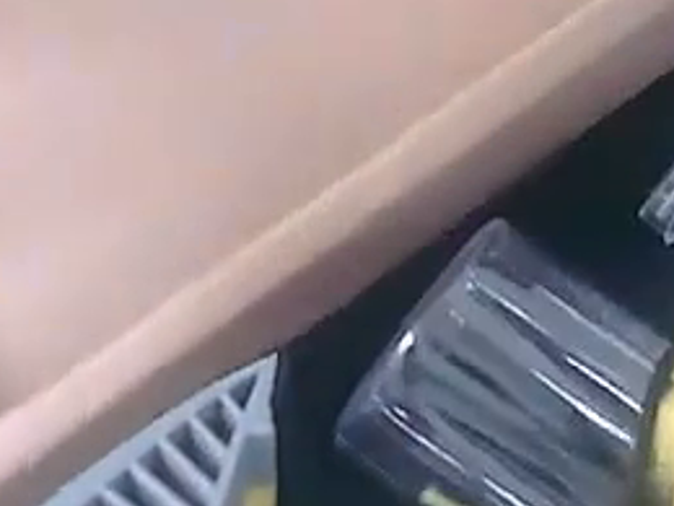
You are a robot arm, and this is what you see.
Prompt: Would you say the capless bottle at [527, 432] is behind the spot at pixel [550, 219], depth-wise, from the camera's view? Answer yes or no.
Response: no

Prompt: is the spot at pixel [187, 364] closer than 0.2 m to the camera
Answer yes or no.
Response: yes

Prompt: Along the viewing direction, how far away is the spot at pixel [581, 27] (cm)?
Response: about 15.3 cm

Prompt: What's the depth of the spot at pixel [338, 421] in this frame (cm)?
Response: about 19.4 cm

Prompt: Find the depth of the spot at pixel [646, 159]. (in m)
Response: about 0.201 m

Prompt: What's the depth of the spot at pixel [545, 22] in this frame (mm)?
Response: about 210 mm

